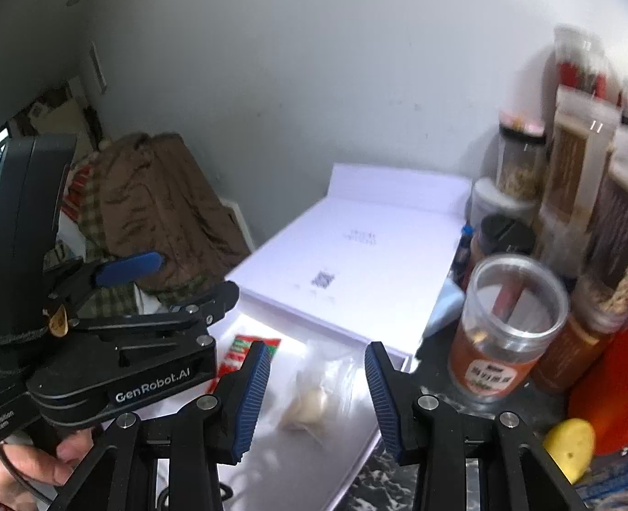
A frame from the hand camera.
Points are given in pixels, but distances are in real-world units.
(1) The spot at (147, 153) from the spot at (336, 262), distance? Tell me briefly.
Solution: I get 66.7 centimetres.
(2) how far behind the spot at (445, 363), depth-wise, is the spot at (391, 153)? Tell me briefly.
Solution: The spot at (391, 153) is 15.5 centimetres farther back.
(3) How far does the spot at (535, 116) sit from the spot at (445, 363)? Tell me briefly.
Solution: My estimate is 29.8 centimetres.
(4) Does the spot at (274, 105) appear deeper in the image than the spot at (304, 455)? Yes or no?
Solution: Yes.
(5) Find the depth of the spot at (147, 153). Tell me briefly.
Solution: 65.0 centimetres from the camera.
